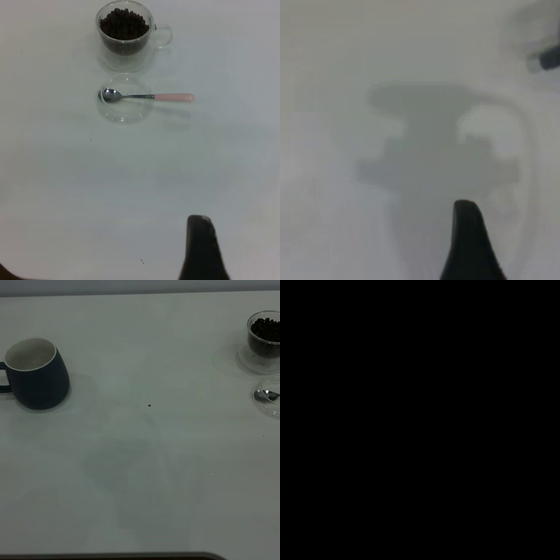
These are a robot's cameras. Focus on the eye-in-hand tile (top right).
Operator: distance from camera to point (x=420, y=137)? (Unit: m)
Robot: 0.365 m
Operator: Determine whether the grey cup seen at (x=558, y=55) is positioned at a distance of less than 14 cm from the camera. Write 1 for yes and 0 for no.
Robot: 0
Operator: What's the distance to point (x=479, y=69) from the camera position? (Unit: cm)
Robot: 35.8 cm
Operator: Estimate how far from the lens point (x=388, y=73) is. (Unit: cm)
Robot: 36.3 cm
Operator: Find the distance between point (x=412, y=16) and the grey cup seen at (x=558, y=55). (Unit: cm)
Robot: 14.5 cm
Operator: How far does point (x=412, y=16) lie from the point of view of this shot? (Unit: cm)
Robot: 35.8 cm
